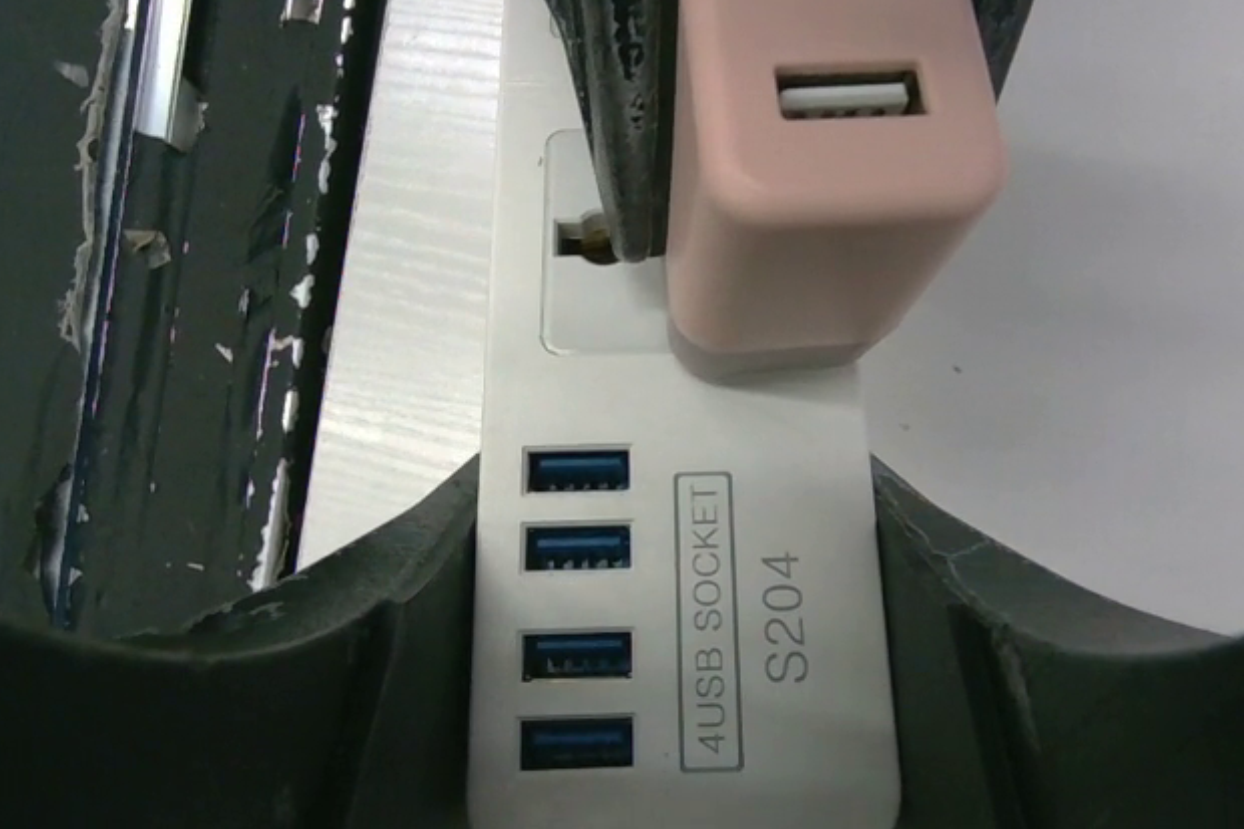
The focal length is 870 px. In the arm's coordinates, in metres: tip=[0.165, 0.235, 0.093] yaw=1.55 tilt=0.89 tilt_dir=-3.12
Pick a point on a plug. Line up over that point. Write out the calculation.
Plug: pixel (841, 165)
Where the gripper would land: (676, 451)
Error right in the image ≈ 0.018 m
Error up in the image ≈ 0.032 m
Image right, in the arm's axes = (cos(yaw), sin(yaw)) = (cos(1.55), sin(1.55)) = (0.021, 1.000)
Image up, in the arm's axes = (-sin(yaw), cos(yaw)) = (-1.000, 0.021)
Move = error right × image right + error up × image up = 0.018 × (0.021, 1.000) + 0.032 × (-1.000, 0.021) = (-0.032, 0.019) m
New position = tip + move = (0.165, 0.235) + (-0.032, 0.019) = (0.133, 0.254) m
Length of the move = √((-0.032)² + 0.019²) = 0.037 m
Lined up to begin with (within 0.02 m)? 0.037 ≥ 0.02, so no
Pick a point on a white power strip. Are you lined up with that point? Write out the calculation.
White power strip: pixel (681, 671)
Where the gripper would land: (676, 451)
Error right in the image ≈ 0.003 m
Error up in the image ≈ -0.019 m
Image right, in the arm's axes = (cos(yaw), sin(yaw)) = (cos(1.55), sin(1.55)) = (0.021, 1.000)
Image up, in the arm's axes = (-sin(yaw), cos(yaw)) = (-1.000, 0.021)
Move = error right × image right + error up × image up = 0.003 × (0.021, 1.000) + (-0.019) × (-1.000, 0.021) = (0.019, 0.003) m
New position = tip + move = (0.165, 0.235) + (0.019, 0.003) = (0.184, 0.238) m
Length of the move = √(0.019² + 0.003²) = 0.019 m
Lined up (within 0.02 m)? 0.019 < 0.02, so yes
